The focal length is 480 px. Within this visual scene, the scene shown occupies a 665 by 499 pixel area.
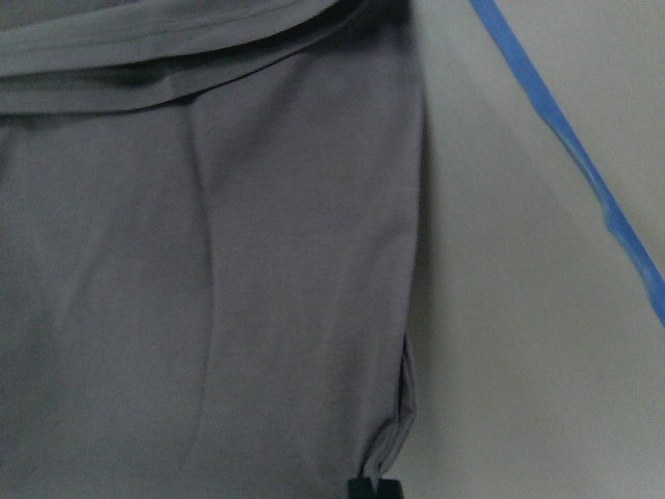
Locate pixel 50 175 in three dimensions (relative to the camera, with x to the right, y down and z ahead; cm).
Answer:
(-17.4, -4.5, 29.4)

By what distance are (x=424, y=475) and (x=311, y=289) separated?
110 millimetres

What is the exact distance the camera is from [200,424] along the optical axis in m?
0.261

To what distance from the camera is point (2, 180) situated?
0.973 feet

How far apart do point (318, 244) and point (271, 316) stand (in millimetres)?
46

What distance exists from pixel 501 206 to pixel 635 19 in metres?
0.105

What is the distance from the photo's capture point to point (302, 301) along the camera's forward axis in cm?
25.6

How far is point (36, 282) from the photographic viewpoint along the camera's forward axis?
0.955 ft

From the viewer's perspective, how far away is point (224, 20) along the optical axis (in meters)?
0.264

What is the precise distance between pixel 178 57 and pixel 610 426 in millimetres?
294

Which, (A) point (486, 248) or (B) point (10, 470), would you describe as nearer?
(A) point (486, 248)

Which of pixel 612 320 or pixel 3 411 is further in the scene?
pixel 3 411

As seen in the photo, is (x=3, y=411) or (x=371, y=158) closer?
(x=371, y=158)

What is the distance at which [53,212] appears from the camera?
292 mm

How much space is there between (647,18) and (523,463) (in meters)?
0.218

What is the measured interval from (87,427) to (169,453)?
5.5 cm

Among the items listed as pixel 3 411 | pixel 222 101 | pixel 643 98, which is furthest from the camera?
pixel 3 411

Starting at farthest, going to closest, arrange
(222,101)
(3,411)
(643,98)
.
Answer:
(3,411) > (222,101) > (643,98)

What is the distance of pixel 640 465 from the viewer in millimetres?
220

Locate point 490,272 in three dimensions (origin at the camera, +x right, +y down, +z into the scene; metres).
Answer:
(0.077, 0.012, 0.237)

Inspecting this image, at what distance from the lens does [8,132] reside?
29.8cm

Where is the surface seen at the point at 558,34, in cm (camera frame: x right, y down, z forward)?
(10.8, -10.2, 23.0)

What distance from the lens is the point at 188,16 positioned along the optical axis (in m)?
0.267
